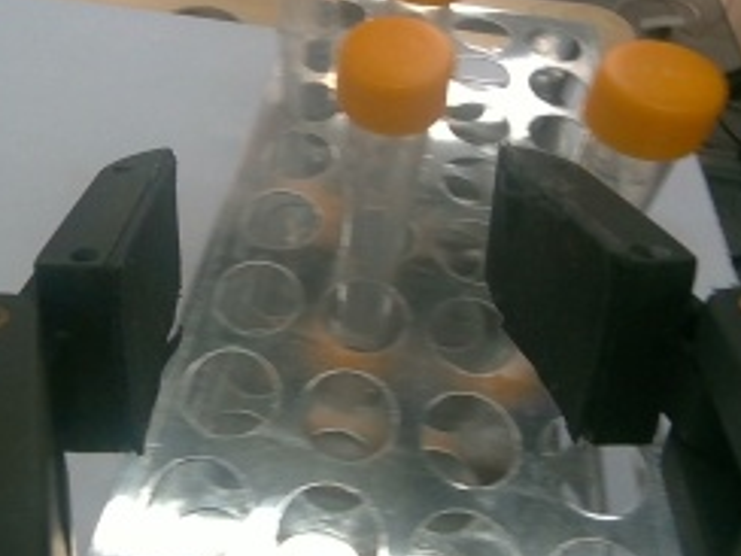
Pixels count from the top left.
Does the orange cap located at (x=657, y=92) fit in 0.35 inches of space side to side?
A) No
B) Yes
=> A
